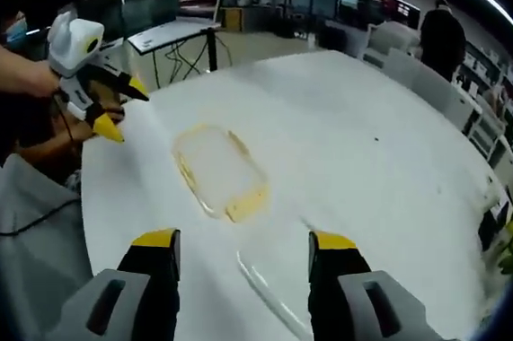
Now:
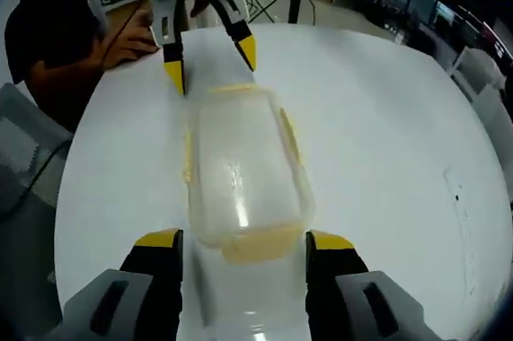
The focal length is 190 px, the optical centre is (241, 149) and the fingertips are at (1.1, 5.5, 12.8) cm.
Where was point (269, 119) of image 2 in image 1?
[224, 141]
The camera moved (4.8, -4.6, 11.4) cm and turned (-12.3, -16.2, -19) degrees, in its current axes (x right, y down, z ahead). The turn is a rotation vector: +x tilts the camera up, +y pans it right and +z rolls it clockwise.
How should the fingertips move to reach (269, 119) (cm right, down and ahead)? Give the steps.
Match in image 1: (224, 141)
Lens distortion: too large to triangulate
Estimated depth ≈ 21.7 cm
Right of the camera = (x - centre x) · depth / focal length = (269 - 241) · 21.7 / 190 = 3.2 cm
Down from the camera = (y - centre y) · depth / focal length = (119 - 149) · 21.7 / 190 = -3.4 cm
From the fingertips = (right, down, depth) - fingertips = (3.2, -3.4, 21.7) - (1.1, 5.5, 12.8) = (2.1, -8.9, 8.9) cm
Is that point where the fingertips would close? no
